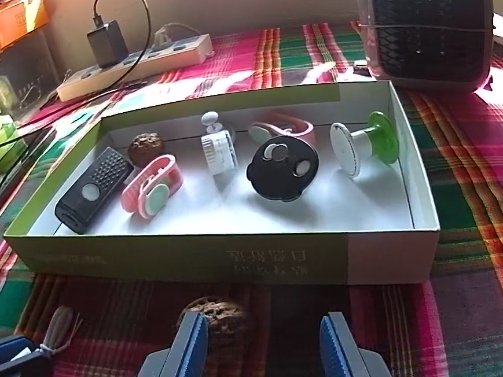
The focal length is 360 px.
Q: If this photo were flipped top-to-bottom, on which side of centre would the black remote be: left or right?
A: Left
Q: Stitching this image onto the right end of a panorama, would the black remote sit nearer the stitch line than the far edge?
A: Yes
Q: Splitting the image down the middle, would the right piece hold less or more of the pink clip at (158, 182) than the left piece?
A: Less
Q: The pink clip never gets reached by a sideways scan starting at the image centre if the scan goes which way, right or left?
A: Right
